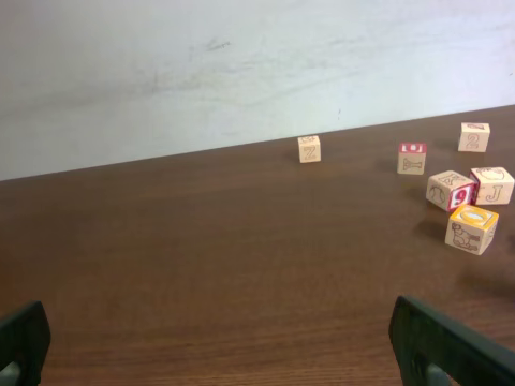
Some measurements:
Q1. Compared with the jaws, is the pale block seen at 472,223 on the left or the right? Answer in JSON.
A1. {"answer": "right"}

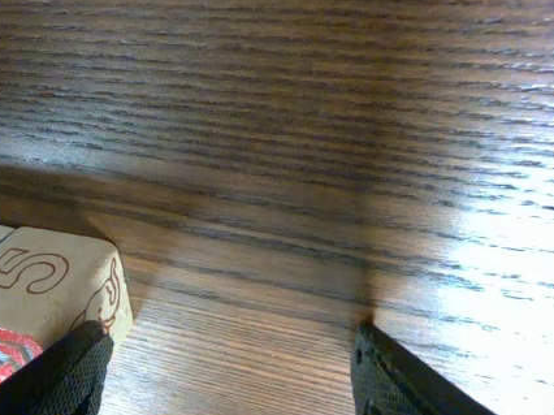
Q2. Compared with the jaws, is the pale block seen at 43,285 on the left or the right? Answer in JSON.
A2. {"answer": "left"}

